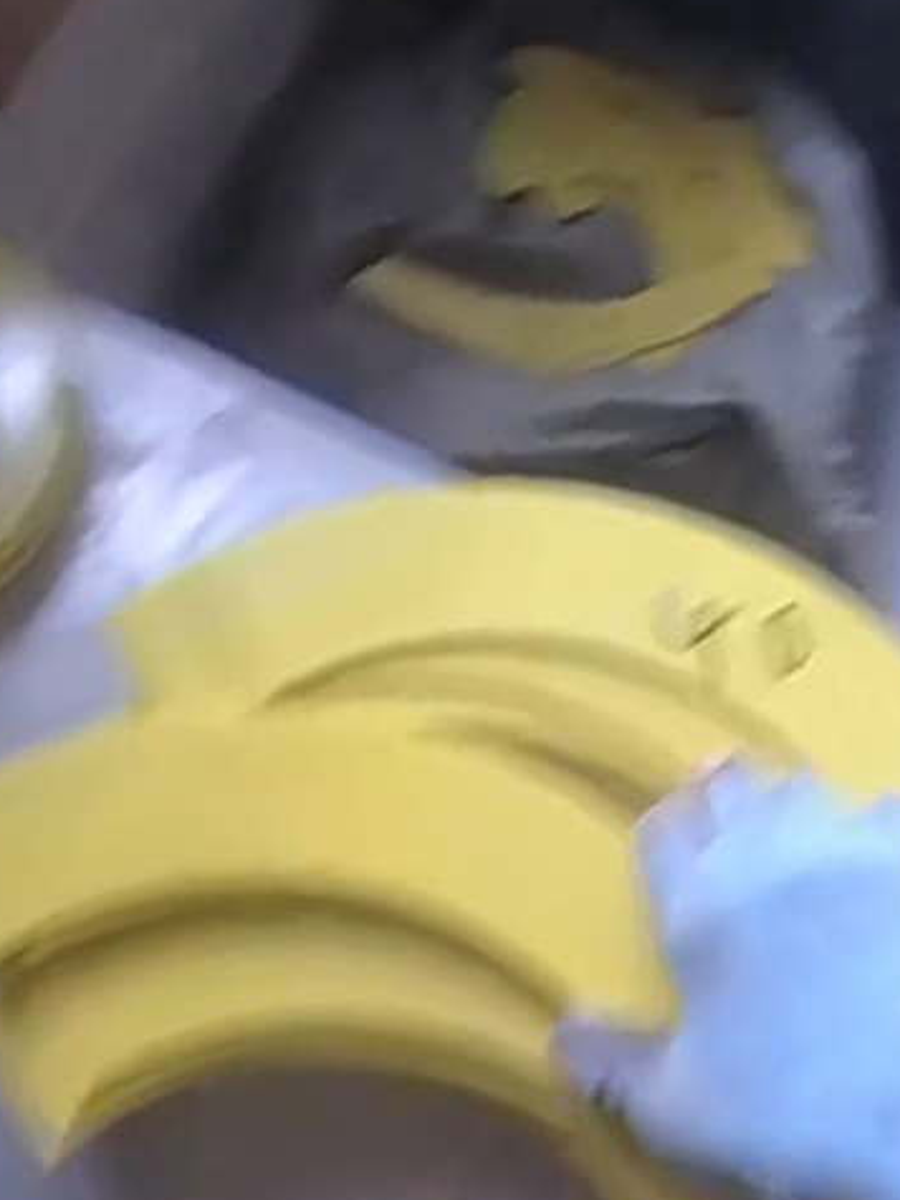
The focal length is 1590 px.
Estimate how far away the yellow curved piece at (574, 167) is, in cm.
131.1
